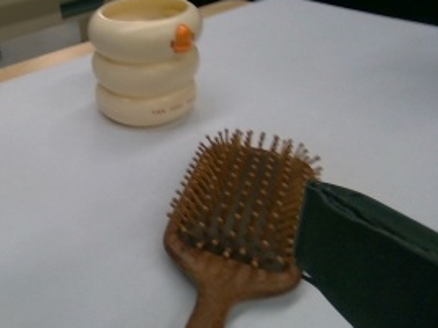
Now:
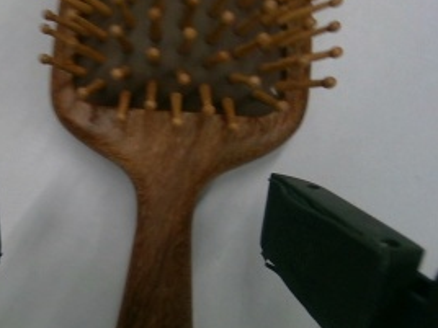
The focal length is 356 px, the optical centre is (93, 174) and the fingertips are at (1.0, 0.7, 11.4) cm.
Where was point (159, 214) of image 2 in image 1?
[208, 302]
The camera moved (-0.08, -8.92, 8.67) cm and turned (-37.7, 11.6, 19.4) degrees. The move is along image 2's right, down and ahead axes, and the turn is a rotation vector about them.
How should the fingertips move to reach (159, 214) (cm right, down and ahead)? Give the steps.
In image 1: (208, 302)
Lens distortion: small
Without the rotation = (208, 302) rotated by (37.7, -11.6, -19.4) degrees = (127, 29)
Disparity in y = 29 - 214 = -185 px
Pixels from centre = 29 - 174 = -145 px
Depth = (focal length * move down - pixels from centre * move ahead) / disparity = (356 * (-8.92) - (-145) * 8.67) / (-185) = (-3175.52 - (-1257.15)) / (-185) = -1918.37 / (-185) = 10.4 cm
Right of the camera = (x - centre x) * depth / focal length = (159 - 93) * 10.4 / 356 = 1.9 cm
Down from the camera = (y - centre y) * depth / focal length = (214 - 174) * 10.4 / 356 = 1.2 cm
From the fingertips = (right, down, depth) - fingertips = (1.9, 1.2, 10.4) - (1.0, 0.7, 11.4) = (0.9, 0.5, -1.0) cm
Is that point where the fingertips would close? yes
